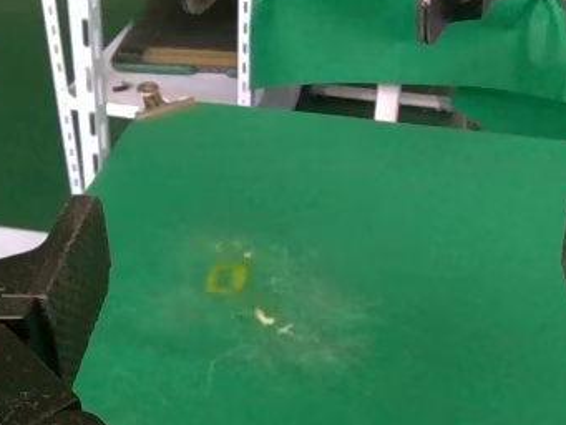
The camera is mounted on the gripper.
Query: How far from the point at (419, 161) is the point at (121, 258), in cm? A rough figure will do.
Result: roughly 33 cm
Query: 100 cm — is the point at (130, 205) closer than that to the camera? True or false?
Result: true
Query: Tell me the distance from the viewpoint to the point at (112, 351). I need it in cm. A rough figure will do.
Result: Roughly 54 cm.
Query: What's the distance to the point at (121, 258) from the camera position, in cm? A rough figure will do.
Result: Depth: 62 cm.
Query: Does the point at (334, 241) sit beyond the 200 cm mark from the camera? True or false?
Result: false
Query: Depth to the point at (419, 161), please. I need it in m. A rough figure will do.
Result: I'd estimate 0.76 m.
